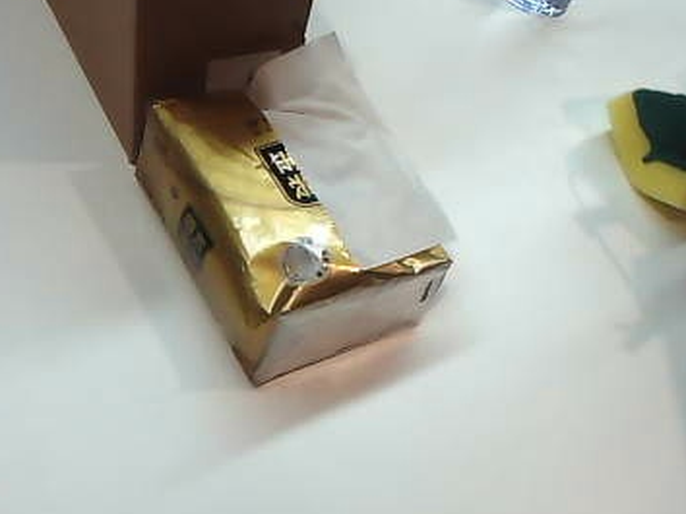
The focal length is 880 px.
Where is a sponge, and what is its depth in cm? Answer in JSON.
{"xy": [655, 123], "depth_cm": 58.2}
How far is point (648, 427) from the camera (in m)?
0.469
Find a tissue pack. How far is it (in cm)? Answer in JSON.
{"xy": [285, 288], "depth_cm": 38.2}
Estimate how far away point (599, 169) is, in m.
0.585
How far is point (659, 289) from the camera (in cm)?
53.5
